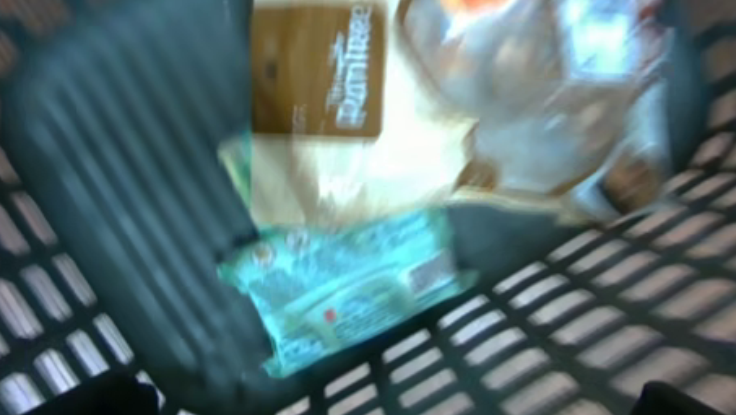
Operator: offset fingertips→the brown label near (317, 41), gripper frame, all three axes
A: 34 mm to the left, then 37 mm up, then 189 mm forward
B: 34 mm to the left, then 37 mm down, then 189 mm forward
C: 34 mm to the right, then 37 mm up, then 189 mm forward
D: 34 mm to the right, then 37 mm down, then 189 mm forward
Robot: A
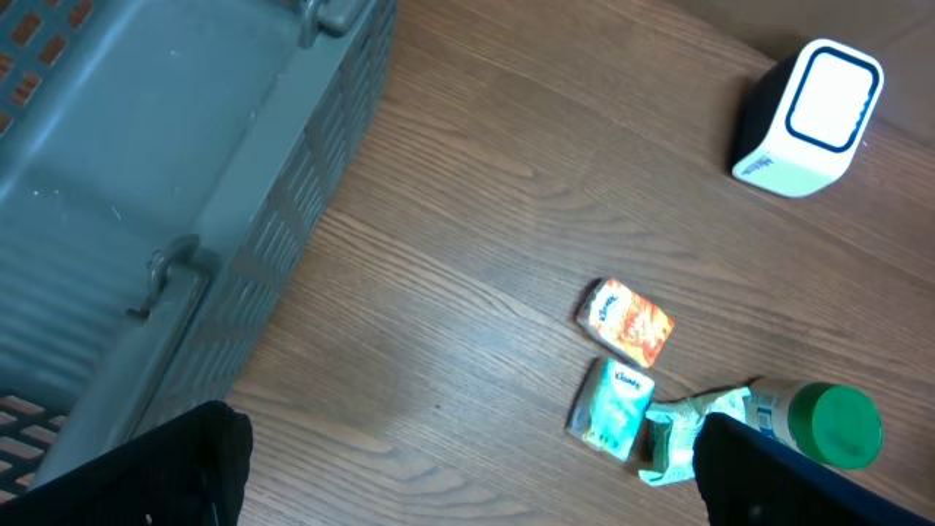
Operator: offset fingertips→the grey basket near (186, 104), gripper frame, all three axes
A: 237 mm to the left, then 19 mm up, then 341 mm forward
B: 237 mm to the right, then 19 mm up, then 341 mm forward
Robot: A
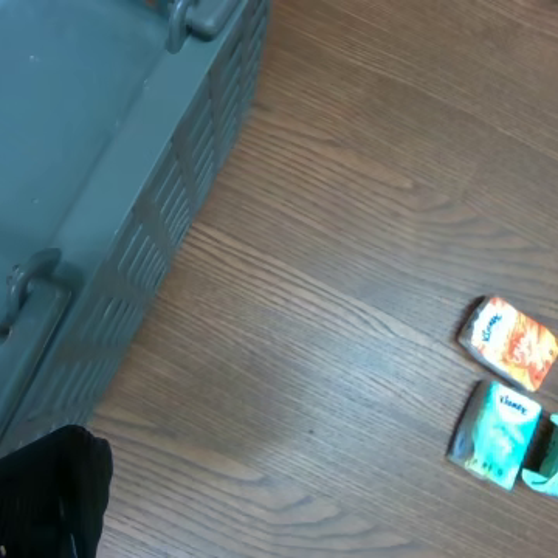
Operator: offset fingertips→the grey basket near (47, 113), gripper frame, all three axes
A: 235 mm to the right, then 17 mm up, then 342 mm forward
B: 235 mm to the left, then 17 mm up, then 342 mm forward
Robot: B
